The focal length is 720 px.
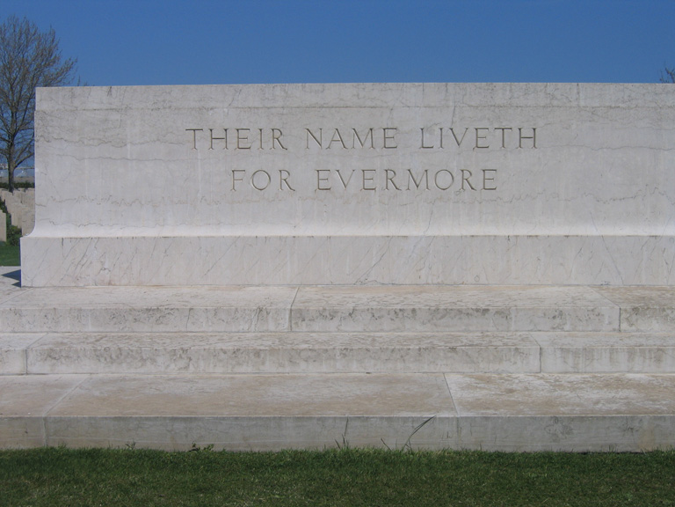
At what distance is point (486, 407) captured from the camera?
425 cm

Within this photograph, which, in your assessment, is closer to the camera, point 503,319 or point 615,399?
point 615,399

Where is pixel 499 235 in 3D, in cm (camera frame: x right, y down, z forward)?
(148, -16, 655)

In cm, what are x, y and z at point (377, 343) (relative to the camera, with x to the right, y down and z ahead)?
(28, 64, 510)

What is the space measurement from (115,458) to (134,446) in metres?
0.17

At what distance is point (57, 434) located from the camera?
13.5ft

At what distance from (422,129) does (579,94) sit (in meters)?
1.46

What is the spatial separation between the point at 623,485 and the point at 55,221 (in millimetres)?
5342

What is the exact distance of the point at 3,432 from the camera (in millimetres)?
4129

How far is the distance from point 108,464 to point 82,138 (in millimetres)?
3747

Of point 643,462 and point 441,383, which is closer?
point 643,462

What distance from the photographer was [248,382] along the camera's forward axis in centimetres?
482

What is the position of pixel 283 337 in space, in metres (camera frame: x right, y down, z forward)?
(-0.40, 0.62, 5.31)

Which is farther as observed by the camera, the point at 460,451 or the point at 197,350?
the point at 197,350

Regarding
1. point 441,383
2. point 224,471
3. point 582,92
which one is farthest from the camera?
point 582,92

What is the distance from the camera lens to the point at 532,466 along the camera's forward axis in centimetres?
382

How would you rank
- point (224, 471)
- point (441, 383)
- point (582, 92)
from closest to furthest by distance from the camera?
point (224, 471) < point (441, 383) < point (582, 92)

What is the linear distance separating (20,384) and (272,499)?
2303mm

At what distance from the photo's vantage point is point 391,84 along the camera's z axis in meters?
6.57

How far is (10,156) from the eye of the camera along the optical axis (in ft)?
116

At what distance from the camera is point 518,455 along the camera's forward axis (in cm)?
396

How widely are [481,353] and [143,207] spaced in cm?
350

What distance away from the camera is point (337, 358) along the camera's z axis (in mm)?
5012
